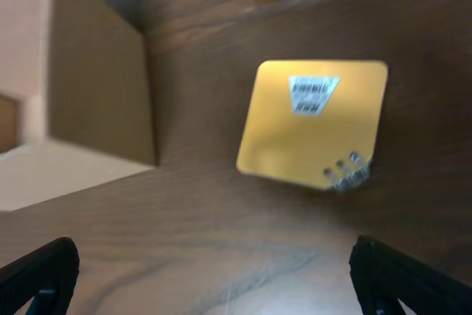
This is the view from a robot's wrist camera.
<question>The barcode label — depth?
A) 5 centimeters
B) 10 centimeters
C) 18 centimeters
D) 33 centimeters</question>
<answer>C) 18 centimeters</answer>
<question>gripper aperture needed for the barcode label?
A) 2 centimeters
B) 8 centimeters
C) 4 centimeters
D) 15 centimeters</question>
<answer>A) 2 centimeters</answer>
